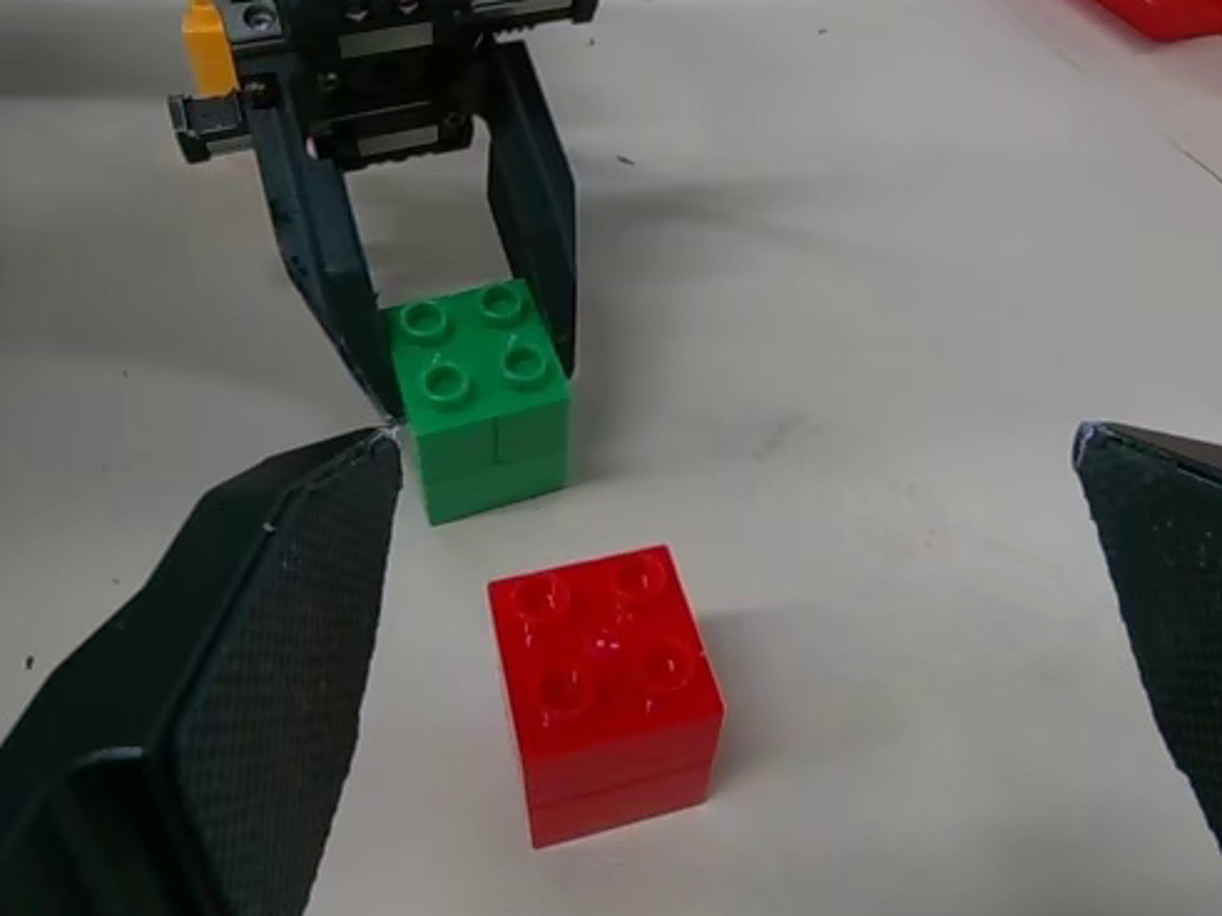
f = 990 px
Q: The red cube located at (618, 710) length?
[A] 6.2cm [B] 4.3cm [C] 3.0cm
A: B
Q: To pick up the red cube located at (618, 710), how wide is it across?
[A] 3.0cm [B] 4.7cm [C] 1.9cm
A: A
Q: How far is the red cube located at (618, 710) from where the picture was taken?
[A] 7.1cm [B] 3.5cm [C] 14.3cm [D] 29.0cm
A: C
